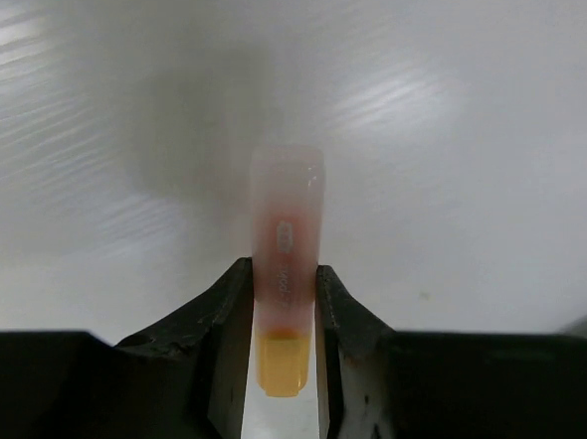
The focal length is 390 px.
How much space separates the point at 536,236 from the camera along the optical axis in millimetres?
243

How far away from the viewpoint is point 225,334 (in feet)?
0.29

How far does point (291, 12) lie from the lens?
0.13 m

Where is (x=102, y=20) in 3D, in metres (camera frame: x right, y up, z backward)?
(-0.056, 0.058, -0.115)

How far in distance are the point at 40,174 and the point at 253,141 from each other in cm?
7.4

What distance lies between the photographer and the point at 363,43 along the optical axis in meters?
0.14

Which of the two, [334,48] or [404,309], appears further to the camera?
[404,309]

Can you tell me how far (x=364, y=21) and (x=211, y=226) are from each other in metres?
0.10

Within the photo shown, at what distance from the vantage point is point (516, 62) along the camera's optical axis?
0.17 m

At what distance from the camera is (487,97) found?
0.17m

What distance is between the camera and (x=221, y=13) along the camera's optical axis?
12.4 cm

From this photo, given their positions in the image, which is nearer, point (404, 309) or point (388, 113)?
point (388, 113)

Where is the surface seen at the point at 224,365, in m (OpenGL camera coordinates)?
(-0.016, -0.033, -0.088)

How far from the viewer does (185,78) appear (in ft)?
0.43

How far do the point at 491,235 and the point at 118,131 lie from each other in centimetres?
20.4

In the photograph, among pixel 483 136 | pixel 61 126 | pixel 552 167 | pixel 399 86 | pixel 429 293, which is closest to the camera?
pixel 61 126

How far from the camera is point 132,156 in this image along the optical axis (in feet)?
0.46

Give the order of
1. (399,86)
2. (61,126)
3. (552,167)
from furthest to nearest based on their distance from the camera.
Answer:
(552,167)
(399,86)
(61,126)

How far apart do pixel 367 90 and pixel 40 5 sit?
108mm

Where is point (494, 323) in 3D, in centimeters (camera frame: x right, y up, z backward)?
(15.1, -7.8, -28.7)

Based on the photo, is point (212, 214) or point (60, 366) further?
point (212, 214)

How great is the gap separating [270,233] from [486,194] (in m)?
0.13
